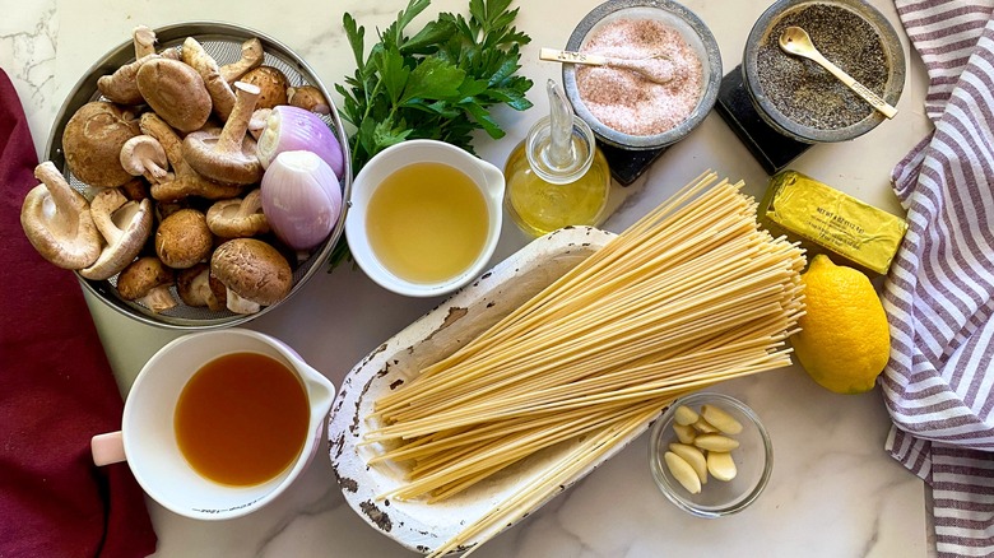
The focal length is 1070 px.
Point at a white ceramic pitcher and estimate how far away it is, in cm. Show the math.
Position in the image: (161, 433)
Edges: (97, 464), (314, 370)
Apparent span = √((314 - 97)² + (464 - 370)²) = 236 px
Physical span ≈ 12.8 cm
Depth = focal length · physical span / apparent span = 1070 · 12.8 / 236 = 58.0 cm
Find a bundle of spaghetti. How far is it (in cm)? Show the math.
Position in the image: (603, 345)
Edges: (374, 460), (786, 242)
Apparent span = √((786 - 374)² + (460 - 242)²) = 466 px
Physical span ≈ 25.3 cm
Depth = focal length · physical span / apparent span = 1070 · 25.3 / 466 = 58.1 cm
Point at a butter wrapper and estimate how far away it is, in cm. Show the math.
Position in the image: (831, 222)
Edges: (765, 195), (896, 250)
Apparent span = √((896 - 765)² + (250 - 195)²) = 142 px
Physical span ≈ 8.3 cm
Depth = focal length · physical span / apparent span = 1070 · 8.3 / 142 = 62.5 cm
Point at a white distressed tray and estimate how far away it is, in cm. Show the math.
Position in the image: (427, 352)
Edges: (368, 522), (572, 227)
Apparent span = √((572 - 368)² + (522 - 227)²) = 359 px
Physical span ≈ 19.7 cm
Depth = focal length · physical span / apparent span = 1070 · 19.7 / 359 = 58.7 cm
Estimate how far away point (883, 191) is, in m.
0.658
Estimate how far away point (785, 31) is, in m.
0.620
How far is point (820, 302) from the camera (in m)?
0.597
